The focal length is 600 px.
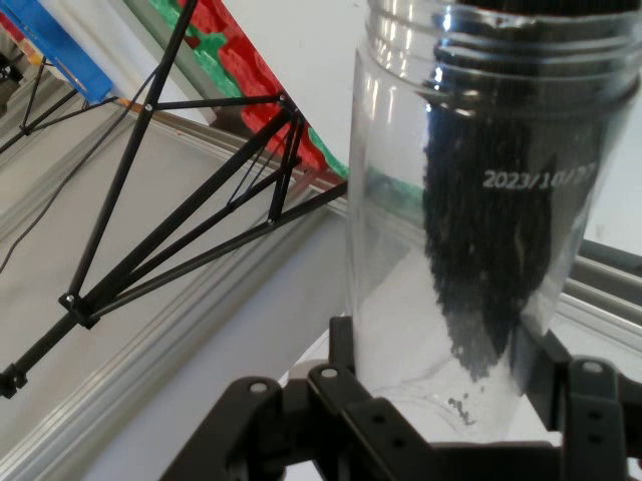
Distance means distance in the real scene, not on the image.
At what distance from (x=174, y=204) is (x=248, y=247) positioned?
0.66m

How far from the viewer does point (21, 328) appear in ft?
5.70

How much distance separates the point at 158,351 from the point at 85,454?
0.20m

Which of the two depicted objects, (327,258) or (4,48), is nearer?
(327,258)

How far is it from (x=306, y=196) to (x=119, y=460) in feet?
1.83

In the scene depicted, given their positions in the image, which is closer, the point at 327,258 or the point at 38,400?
the point at 327,258

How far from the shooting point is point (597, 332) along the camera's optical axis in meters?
0.65

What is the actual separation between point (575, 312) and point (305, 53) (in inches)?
15.69

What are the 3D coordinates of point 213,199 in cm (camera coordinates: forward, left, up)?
(146.8, 26.1, 9.8)

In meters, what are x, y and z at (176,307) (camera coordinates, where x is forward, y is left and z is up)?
(1.123, 0.268, -0.124)

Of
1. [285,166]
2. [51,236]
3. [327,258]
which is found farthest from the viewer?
[51,236]

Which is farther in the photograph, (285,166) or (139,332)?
(139,332)

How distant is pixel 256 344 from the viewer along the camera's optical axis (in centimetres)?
102.8

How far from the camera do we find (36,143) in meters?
3.23

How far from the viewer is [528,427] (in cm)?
66.5

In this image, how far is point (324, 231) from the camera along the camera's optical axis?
44.89 inches

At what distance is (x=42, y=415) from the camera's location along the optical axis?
1252 mm

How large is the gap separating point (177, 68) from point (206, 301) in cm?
50.2

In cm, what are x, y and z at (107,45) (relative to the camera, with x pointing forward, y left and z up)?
(154.5, 53.8, 49.3)

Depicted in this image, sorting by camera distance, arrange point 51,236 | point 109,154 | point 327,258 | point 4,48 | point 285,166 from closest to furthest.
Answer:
1. point 285,166
2. point 327,258
3. point 51,236
4. point 109,154
5. point 4,48

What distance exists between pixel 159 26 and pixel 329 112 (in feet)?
2.10

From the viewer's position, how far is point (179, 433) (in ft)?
3.21

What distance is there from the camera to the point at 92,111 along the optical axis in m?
2.99
